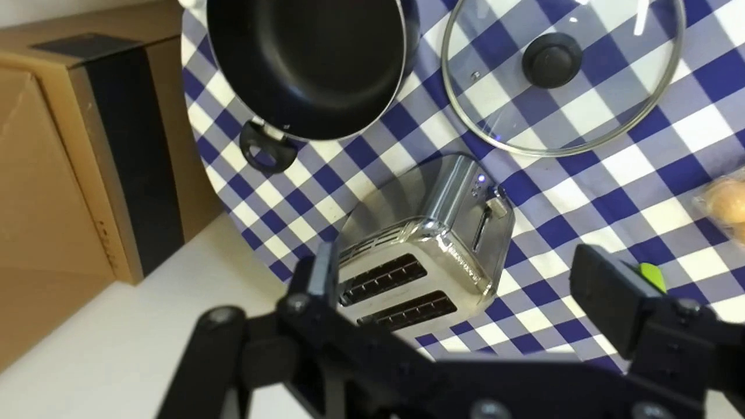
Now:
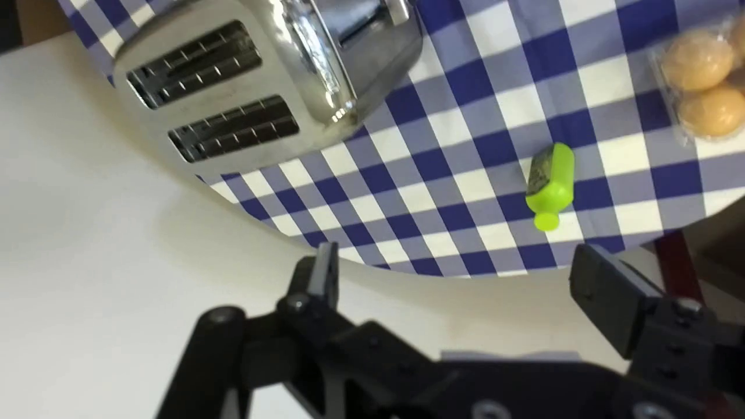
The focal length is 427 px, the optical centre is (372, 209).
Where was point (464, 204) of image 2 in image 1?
[576, 320]
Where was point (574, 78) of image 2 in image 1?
[639, 218]
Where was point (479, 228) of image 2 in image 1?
[595, 336]
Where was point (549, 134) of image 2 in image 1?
[633, 258]
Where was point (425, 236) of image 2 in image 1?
[547, 350]
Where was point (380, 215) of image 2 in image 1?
[504, 338]
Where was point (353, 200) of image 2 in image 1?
[477, 330]
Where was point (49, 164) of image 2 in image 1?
hidden
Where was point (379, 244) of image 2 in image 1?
hidden
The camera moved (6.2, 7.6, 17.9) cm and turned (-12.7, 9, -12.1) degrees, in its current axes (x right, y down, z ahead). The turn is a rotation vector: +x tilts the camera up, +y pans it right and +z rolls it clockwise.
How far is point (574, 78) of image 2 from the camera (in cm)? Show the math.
Same point in image 1: (639, 218)
Lens distortion: small
Without the rotation = (639, 218) rotated by (12.7, -9, 12.1) degrees = (557, 171)
Shift in y = 171 − 78 = 93 px
Pixels from centre = 171 − 209 = -38 px
Depth = (focal length × move down − pixels from centre × move ahead) ÷ shift = (427 × 7.6 − (-38) × 17.9) ÷ 93 = (3245.2 − (-680.2)) ÷ 93 = 3925.4 ÷ 93 = 42.2 cm
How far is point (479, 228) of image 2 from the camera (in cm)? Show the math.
Same point in image 1: (595, 336)
Lens distortion: small
Without the rotation = (595, 336) rotated by (12.7, -9, 12.1) degrees = (489, 266)
Shift in y = 266 − 228 = 38 px
Pixels from centre = 266 − 209 = 57 px
Depth = (focal length × move down − pixels from centre × move ahead) ÷ shift = (427 × 7.6 − 57 × 17.9) ÷ 38 = (3245.2 − 1020.3) ÷ 38 = 2224.9 ÷ 38 = 58.6 cm
